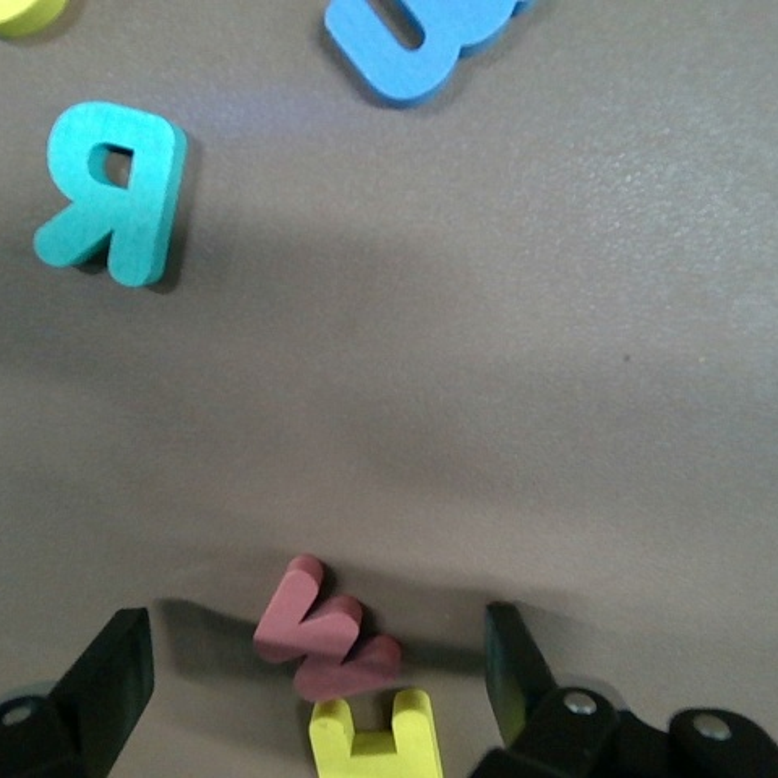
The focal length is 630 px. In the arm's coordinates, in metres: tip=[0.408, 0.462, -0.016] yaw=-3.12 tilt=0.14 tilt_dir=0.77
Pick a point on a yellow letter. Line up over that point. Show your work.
Yellow letter: pixel (373, 738)
Spot straight below the gripper: (318, 619)
Offset right in the picture ~ 0.016 m
Offset up in the picture ~ -0.022 m
Picture right, in the arm's axes = (cos(yaw), sin(yaw)) = (cos(-3.12), sin(-3.12)) = (-1.000, -0.022)
Picture up, in the arm's axes = (-sin(yaw), cos(yaw)) = (0.022, -1.000)
Move = offset right * picture right + offset up * picture up = 0.016 * (-1.000, -0.022) + (-0.022) * (0.022, -1.000) = (-0.016, 0.022) m
Target = tip + move = (0.408, 0.462) + (-0.016, 0.022) = (0.392, 0.484) m
Distance to move = sqrt((-0.016)**2 + 0.022**2) = 0.027 m
Lined up before the move (within 0.02 m)? 0.027 >= 0.02, so no
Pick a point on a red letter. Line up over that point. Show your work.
Red letter: pixel (324, 628)
Spot straight below the gripper: (318, 619)
Offset right in the picture ~ 0.005 m
Offset up in the picture ~ 0.010 m
Picture right, in the arm's axes = (cos(yaw), sin(yaw)) = (cos(-3.12), sin(-3.12)) = (-1.000, -0.022)
Picture up, in the arm's axes = (-sin(yaw), cos(yaw)) = (0.022, -1.000)
Move = offset right * picture right + offset up * picture up = 0.005 * (-1.000, -0.022) + 0.010 * (0.022, -1.000) = (-0.005, -0.010) m
Target = tip + move = (0.408, 0.462) + (-0.005, -0.010) = (0.403, 0.452) m
Distance to move = sqrt((-0.005)**2 + (-0.010)**2) = 0.011 m
Lined up before the move (within 0.02 m)? 0.011 < 0.02, so yes
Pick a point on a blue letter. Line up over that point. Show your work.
Blue letter: pixel (415, 42)
Spot straight below the gripper: (318, 619)
Offset right in the picture ~ 0.024 m
Offset up in the picture ~ 0.134 m
Picture right, in the arm's axes = (cos(yaw), sin(yaw)) = (cos(-3.12), sin(-3.12)) = (-1.000, -0.022)
Picture up, in the arm's axes = (-sin(yaw), cos(yaw)) = (0.022, -1.000)
Move = offset right * picture right + offset up * picture up = 0.024 * (-1.000, -0.022) + 0.134 * (0.022, -1.000) = (-0.021, -0.135) m
Target = tip + move = (0.408, 0.462) + (-0.021, -0.135) = (0.387, 0.327) m
Distance to move = sqrt((-0.021)**2 + (-0.135)**2) = 0.137 m
Lined up before the move (within 0.02 m)? 0.137 >= 0.02, so no
